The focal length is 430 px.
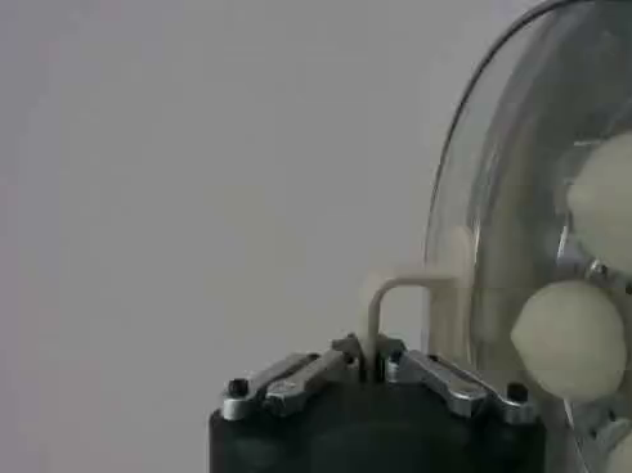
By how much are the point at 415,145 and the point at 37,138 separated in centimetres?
39.6

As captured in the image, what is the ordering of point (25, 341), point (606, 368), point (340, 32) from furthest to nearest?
point (25, 341) > point (340, 32) > point (606, 368)

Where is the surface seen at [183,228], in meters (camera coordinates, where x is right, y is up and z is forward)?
(-0.143, 0.009, 0.473)

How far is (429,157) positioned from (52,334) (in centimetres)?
46.3

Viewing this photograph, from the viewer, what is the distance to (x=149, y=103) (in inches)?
17.79

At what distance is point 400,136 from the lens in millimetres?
458

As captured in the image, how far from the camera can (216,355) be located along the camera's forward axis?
0.501m

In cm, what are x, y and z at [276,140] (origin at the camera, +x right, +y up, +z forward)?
(-4.2, 10.3, 46.0)

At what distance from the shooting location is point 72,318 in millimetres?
488

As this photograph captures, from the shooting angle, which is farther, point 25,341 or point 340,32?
point 25,341

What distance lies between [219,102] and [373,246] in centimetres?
22.6

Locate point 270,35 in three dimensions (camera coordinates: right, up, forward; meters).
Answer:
(-0.045, 0.208, 0.441)

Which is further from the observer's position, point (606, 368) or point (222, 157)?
point (222, 157)

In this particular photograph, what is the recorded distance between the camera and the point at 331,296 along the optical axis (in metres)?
0.487

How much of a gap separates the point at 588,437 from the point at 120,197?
46.8cm

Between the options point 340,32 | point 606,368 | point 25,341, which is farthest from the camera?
point 25,341

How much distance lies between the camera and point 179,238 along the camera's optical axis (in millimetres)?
475

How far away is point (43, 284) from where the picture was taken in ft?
1.579

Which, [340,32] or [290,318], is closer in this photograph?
[340,32]

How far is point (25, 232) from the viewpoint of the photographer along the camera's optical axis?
473 millimetres

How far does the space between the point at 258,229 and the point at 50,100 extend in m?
0.247

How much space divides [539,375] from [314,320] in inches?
10.87

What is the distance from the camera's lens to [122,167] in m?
0.462
